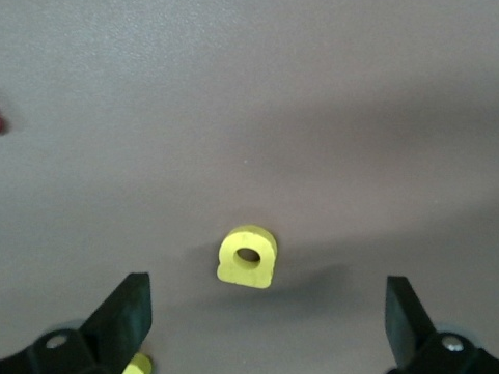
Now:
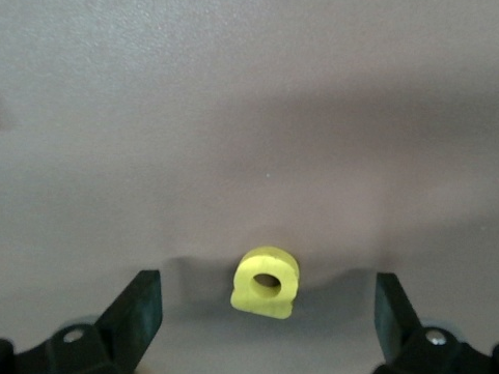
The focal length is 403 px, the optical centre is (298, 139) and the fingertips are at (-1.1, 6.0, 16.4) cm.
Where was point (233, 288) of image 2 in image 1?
[219, 262]
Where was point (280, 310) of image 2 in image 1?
[261, 280]
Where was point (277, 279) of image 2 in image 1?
[256, 252]
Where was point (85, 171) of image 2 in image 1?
[87, 164]
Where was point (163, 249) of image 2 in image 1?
[157, 230]
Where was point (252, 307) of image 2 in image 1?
[236, 278]
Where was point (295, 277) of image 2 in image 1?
[272, 250]
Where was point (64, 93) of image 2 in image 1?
[67, 97]
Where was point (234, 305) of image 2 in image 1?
[220, 277]
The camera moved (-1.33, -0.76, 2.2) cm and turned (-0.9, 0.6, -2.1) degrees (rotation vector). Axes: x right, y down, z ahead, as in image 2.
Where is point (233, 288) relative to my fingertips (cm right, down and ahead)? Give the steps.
In image 1: (219, 262)
Lens distortion: small
With the camera's turn undone = (219, 262) rotated by (0.9, -0.6, 2.1) degrees = (211, 252)
Disparity in y = 252 - 288 = -36 px
Pixels from centre = 252 - 139 = 113 px
Depth = (focal length × move down - pixels from centre × move ahead) / disparity = (403 × (-0.76) - 113 × 2.2) / (-36) = (-306.28 - 248.6) / (-36) = -554.88 / (-36) = 15.4 cm
Right of the camera = (x - centre x) × depth / focal length = (233 - 298) × 15.4 / 403 = -2.5 cm
Down from the camera = (y - centre y) × depth / focal length = (288 - 139) × 15.4 / 403 = 5.7 cm
From the fingertips = (right, down, depth) - fingertips = (-2.5, 5.7, 15.4) - (-1.1, 6.0, 16.4) = (-1.4, -0.3, -1.0) cm
Would the fingertips close on that exact spot? yes
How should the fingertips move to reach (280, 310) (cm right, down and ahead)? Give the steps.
In image 1: (261, 280)
Lens distortion: small
With the camera's turn undone = (261, 280) rotated by (0.9, -0.6, 2.1) degrees = (252, 272)
Disparity in y = 272 - 310 = -38 px
Pixels from centre = 272 - 139 = 133 px
Depth = (focal length × move down - pixels from centre × move ahead) / disparity = (403 × (-0.76) - 133 × 2.2) / (-38) = (-306.28 - 292.6) / (-38) = -598.88 / (-38) = 15.8 cm
Right of the camera = (x - centre x) × depth / focal length = (280 - 298) × 15.8 / 403 = -0.7 cm
Down from the camera = (y - centre y) × depth / focal length = (310 - 139) × 15.8 / 403 = 6.7 cm
From the fingertips = (right, down, depth) - fingertips = (-0.7, 6.7, 15.8) - (-1.1, 6.0, 16.4) = (0.4, 0.7, -0.6) cm
Would the fingertips close on that exact spot? yes
